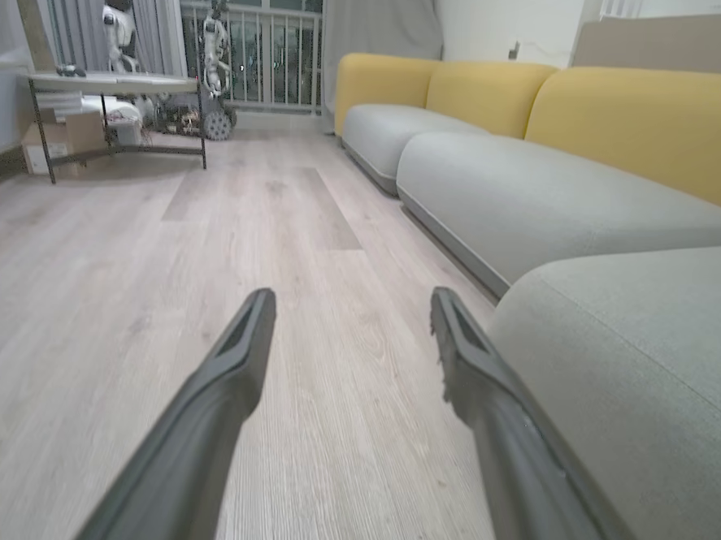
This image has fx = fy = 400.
Q: Find out if the spot at (406, 111) is farther than 400 cm from the camera
(yes/no)
A: no
Q: What depth does the camera see the spot at (380, 106) at? Answer in a sentence.
A: The image puts the spot at (380, 106) at a depth of 248.7 cm.
Q: I want the one farther from the camera, the spot at (390, 490) or the spot at (154, 376). Answer in a sentence.
A: Ranking the spot at (390, 490) and the spot at (154, 376) by depth, the farther comes out as the spot at (154, 376).
Q: Roughly how far is the spot at (296, 360) from the spot at (380, 106) in the actual scene? Answer in a sentence.
A: The direct distance between the spot at (296, 360) and the spot at (380, 106) works out to 204.2 cm.
Q: What's the camera's distance to the spot at (514, 27)? Answer in a sentence.
A: The spot at (514, 27) lies at roughly 233.7 cm from the camera.
